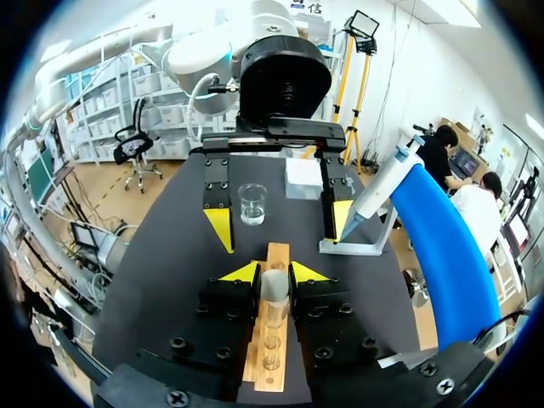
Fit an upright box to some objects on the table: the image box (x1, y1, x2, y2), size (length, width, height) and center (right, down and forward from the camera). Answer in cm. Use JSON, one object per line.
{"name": "glass beaker", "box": [238, 184, 267, 226], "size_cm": [6.1, 5.9, 8.0], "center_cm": [-4.7, 0.5, 42.9]}

